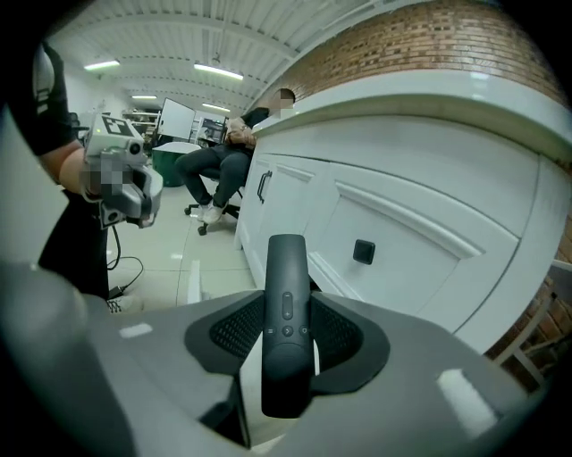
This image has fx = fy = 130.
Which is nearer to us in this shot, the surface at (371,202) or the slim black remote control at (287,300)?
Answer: slim black remote control at (287,300)
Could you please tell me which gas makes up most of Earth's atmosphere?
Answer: Nitrogen
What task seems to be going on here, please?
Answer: Gripping a remote control
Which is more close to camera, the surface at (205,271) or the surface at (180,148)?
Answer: surface at (205,271)
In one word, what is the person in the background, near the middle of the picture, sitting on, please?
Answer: Chair
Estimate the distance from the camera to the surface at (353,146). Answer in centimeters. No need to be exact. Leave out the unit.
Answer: 19
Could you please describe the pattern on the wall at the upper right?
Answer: The wall has a brick pattern in brown and tan tones.
